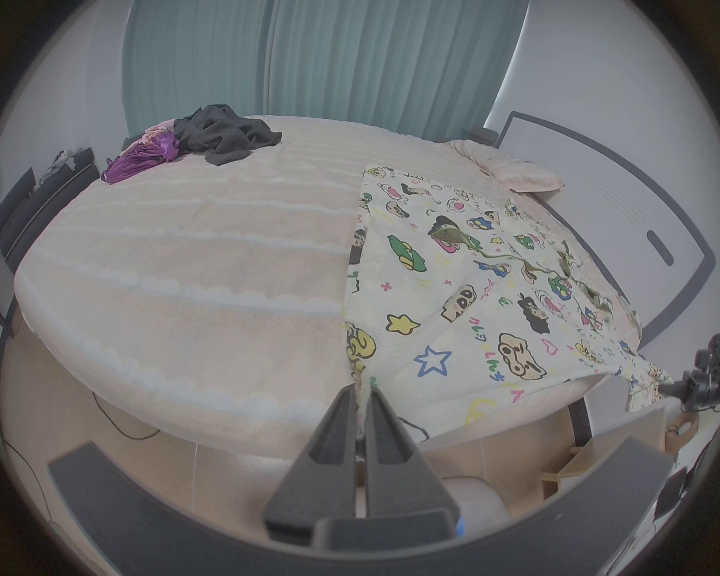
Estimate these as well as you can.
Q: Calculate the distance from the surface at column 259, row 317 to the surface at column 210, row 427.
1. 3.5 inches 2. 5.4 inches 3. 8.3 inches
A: 1
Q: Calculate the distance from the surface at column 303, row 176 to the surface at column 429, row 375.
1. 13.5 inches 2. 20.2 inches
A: 1
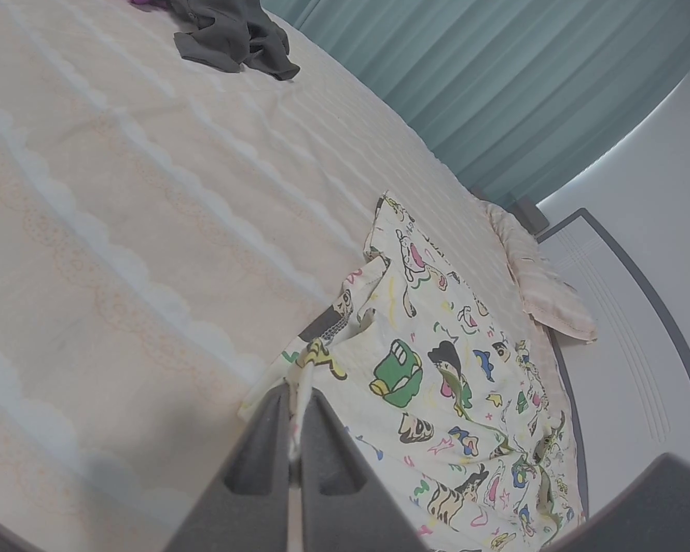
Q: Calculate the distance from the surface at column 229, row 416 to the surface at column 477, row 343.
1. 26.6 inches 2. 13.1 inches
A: 2
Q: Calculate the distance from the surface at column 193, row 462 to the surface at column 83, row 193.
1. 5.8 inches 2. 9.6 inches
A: 1
